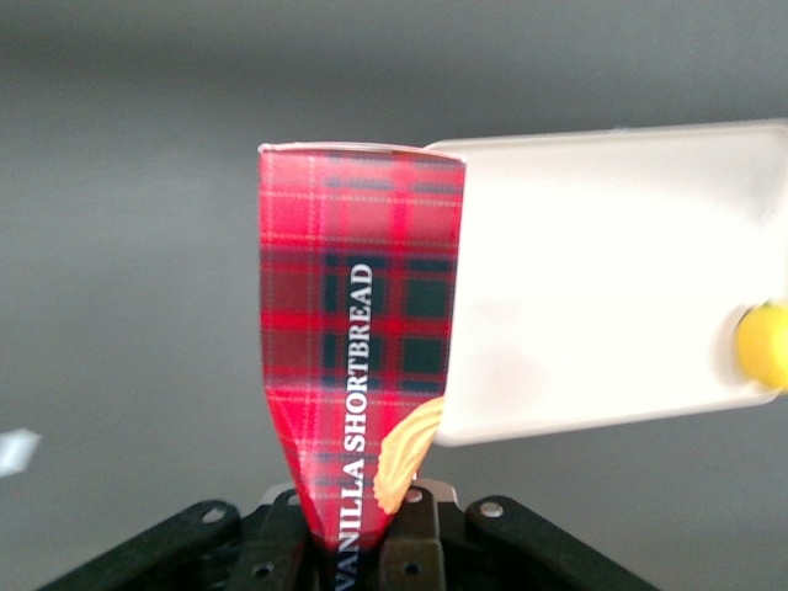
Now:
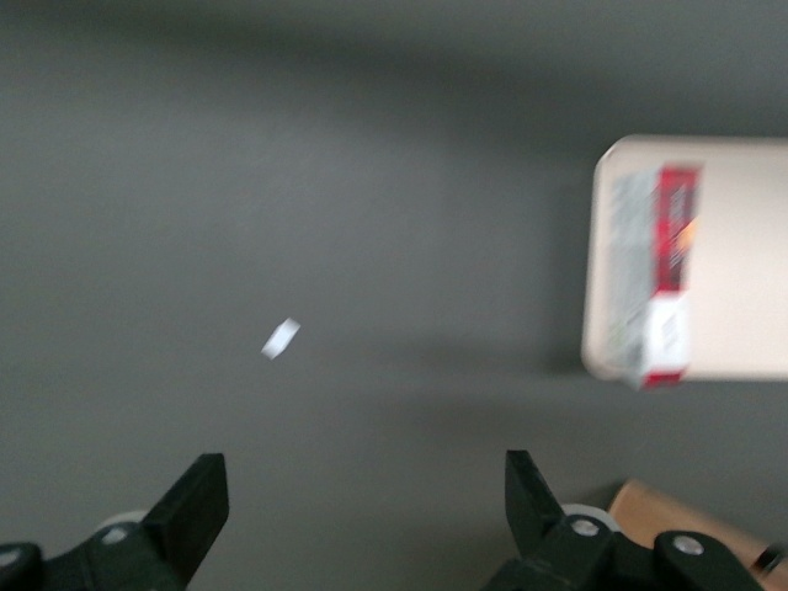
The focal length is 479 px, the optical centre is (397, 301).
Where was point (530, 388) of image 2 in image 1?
hidden
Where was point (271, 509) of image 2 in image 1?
out of view
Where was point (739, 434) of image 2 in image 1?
[625, 486]
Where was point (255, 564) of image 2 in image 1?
out of view
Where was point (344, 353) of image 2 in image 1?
[107, 465]
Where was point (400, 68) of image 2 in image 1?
[113, 80]
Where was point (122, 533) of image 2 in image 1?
on the gripper
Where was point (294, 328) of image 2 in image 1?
[30, 442]
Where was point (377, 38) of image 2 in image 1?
[70, 41]
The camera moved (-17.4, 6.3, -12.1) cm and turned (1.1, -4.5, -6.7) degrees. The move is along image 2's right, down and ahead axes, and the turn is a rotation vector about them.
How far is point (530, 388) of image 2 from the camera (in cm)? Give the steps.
In image 1: hidden, so can't triangulate
Depth by eye ≈ 56.2 cm
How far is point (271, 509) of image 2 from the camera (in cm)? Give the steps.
In image 1: out of view, so can't triangulate
Depth by eye ≈ 57.3 cm
